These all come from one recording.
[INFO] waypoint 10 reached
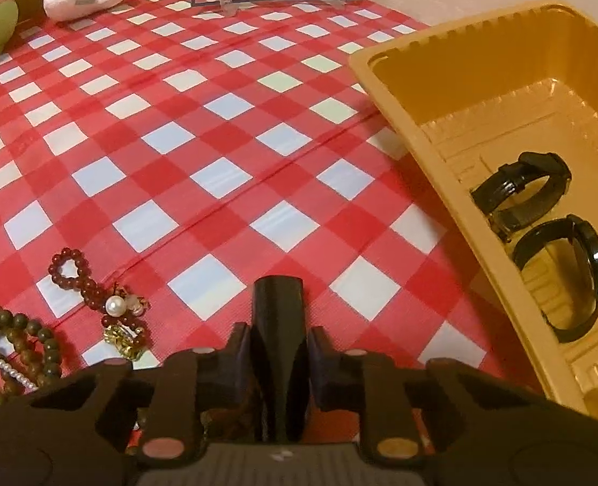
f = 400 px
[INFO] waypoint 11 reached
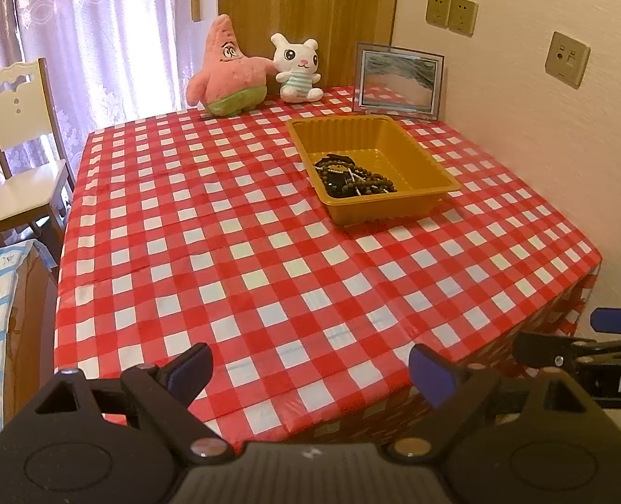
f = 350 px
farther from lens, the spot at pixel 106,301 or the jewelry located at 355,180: jewelry located at 355,180
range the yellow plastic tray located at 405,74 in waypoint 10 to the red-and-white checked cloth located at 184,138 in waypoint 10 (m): 0.153
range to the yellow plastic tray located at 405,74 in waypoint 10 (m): 0.244
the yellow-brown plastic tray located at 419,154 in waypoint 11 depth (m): 0.551
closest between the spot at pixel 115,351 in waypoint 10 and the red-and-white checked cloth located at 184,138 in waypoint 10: spot at pixel 115,351 in waypoint 10
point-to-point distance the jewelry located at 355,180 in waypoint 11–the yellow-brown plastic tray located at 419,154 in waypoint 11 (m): 0.129
